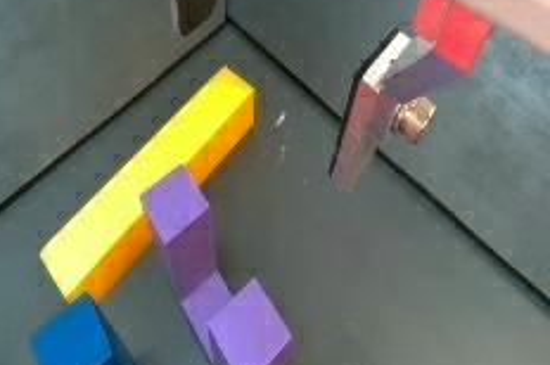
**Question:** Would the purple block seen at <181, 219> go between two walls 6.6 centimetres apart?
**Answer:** Yep.

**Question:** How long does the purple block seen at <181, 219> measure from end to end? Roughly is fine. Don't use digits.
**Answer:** Seven centimetres.

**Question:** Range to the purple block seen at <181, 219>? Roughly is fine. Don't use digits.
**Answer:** Twenty-one centimetres.

